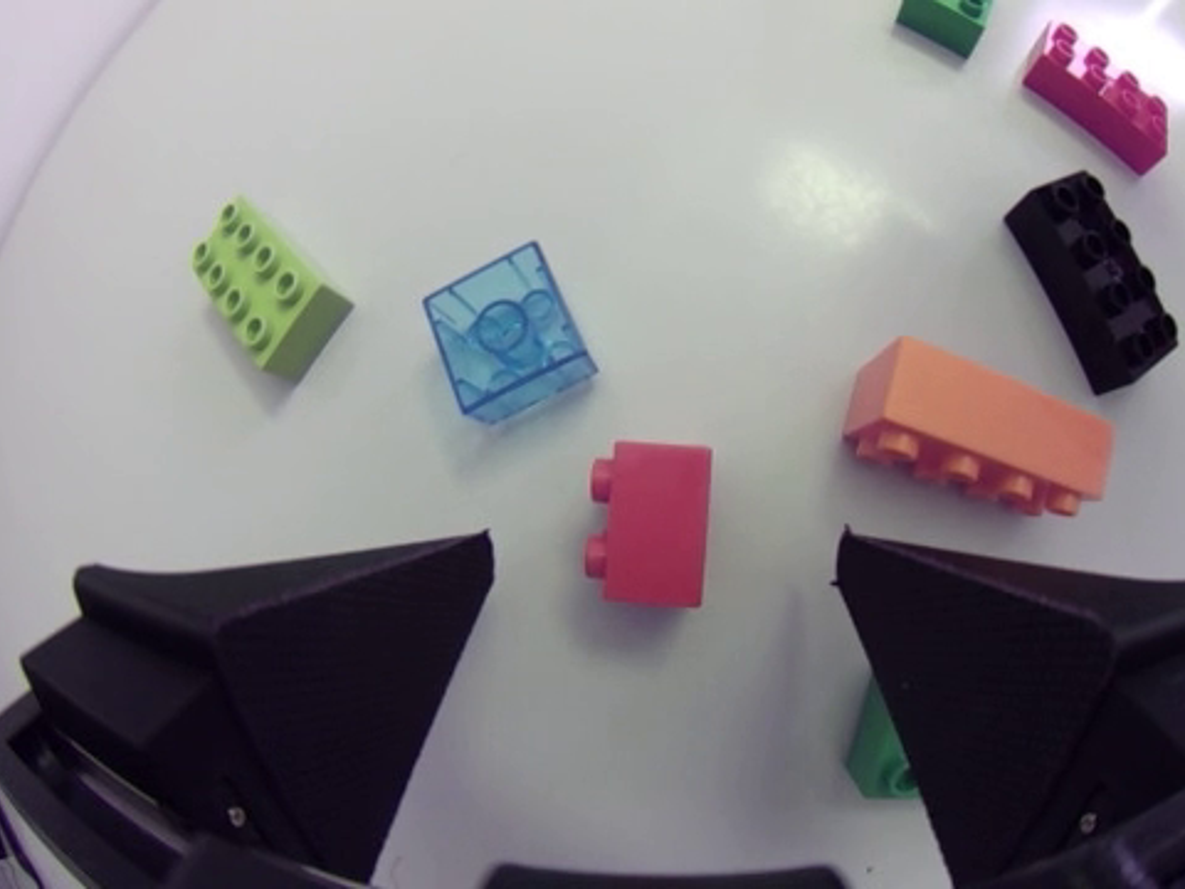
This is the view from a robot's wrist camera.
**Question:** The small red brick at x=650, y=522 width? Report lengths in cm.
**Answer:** 1.9 cm

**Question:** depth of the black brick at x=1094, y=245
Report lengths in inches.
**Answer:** 4.9 in

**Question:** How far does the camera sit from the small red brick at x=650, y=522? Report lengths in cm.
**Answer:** 10.5 cm

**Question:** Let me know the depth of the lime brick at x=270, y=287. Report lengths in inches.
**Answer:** 5.2 in

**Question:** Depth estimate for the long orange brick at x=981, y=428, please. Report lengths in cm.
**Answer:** 10.4 cm

